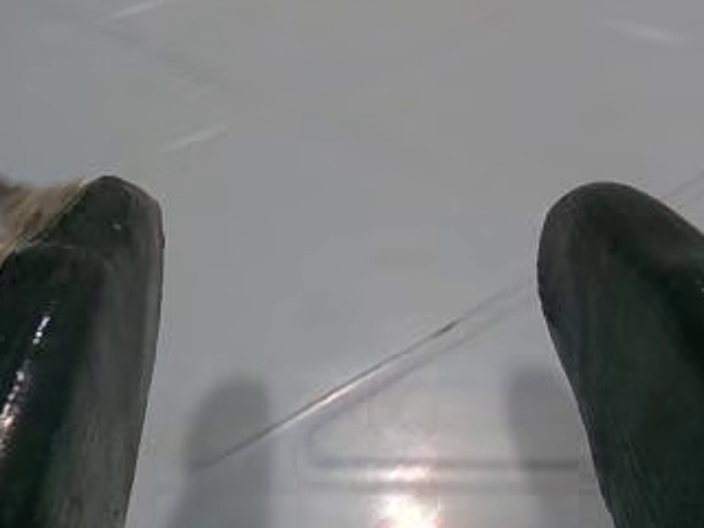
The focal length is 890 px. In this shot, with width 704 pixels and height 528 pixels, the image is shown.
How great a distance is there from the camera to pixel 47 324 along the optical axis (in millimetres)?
68

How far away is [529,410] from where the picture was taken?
17.6 centimetres

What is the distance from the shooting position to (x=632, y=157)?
248 mm

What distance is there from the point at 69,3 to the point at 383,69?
161 millimetres

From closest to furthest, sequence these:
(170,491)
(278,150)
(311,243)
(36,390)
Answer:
(36,390) < (170,491) < (311,243) < (278,150)

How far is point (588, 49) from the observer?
0.308 metres

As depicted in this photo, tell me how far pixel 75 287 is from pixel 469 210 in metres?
0.168

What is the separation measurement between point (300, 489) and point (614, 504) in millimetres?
83

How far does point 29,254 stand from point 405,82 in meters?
0.231

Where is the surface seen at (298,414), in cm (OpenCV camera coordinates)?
(-1.1, 2.9, 17.8)

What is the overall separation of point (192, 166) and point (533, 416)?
0.417 ft

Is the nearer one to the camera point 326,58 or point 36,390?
point 36,390

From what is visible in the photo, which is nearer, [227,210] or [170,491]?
[170,491]

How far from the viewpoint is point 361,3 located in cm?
35.7

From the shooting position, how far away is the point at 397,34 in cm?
32.9

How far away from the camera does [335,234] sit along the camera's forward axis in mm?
226

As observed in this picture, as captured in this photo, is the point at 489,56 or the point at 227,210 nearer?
the point at 227,210

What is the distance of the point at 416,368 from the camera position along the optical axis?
0.186 metres

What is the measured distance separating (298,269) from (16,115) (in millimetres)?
133

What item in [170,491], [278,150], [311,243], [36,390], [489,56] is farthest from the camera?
[489,56]

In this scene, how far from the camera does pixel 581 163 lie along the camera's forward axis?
0.247 m

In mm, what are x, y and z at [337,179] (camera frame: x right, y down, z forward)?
(-4, -23, 246)

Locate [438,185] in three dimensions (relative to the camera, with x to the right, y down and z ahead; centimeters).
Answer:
(2.3, -2.1, 24.2)
